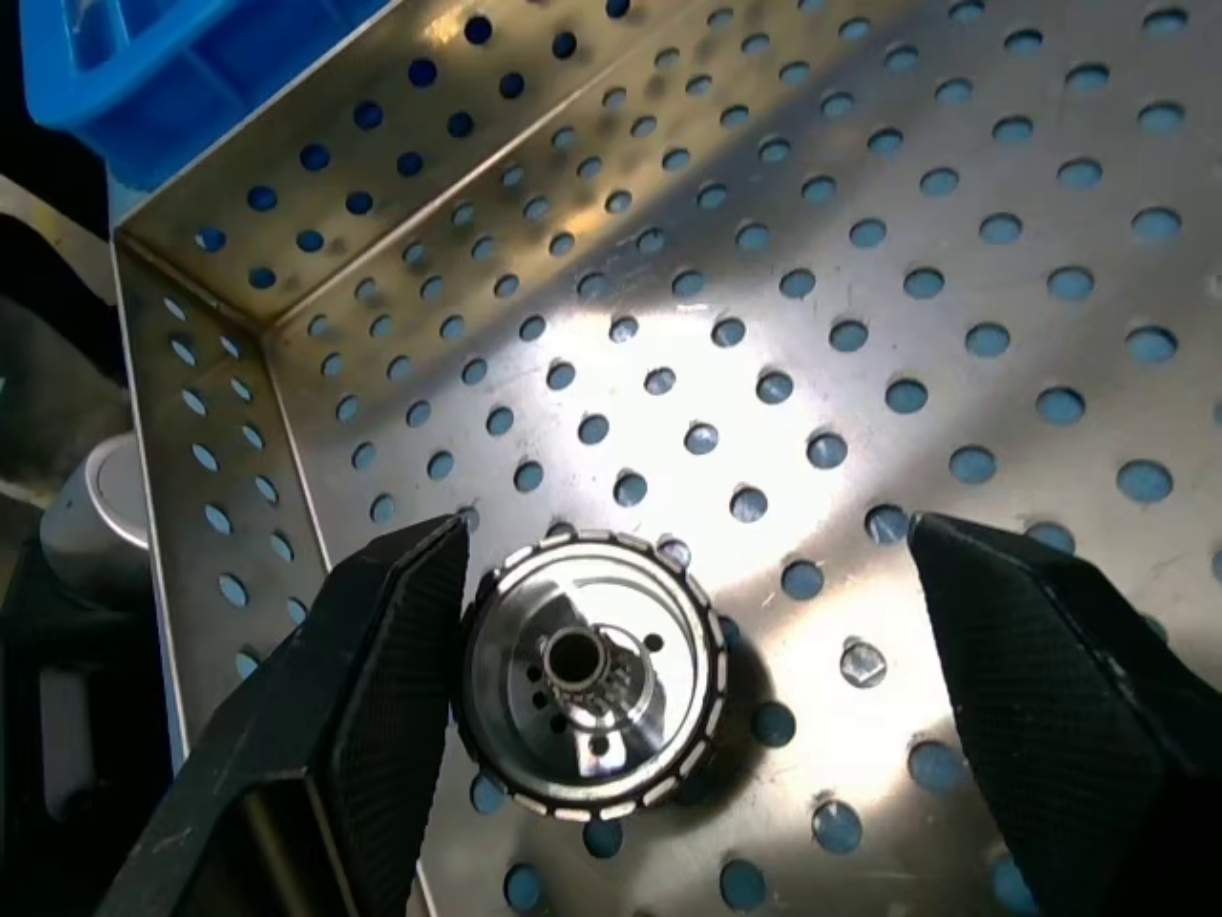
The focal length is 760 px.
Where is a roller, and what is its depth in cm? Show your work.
Location: (590, 694)
Endpoints: (578, 820), (608, 536)
Size in pixels = √((608 - 578)² + (820 - 536)²) = 286 px
Physical size ≈ 3.4 cm
Distance from the camera = focal length × physical size / size in pixels = 760 × 3.4 / 286 = 9.0 cm
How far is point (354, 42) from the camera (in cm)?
15.3
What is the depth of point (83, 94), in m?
0.159
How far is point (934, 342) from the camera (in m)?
0.128
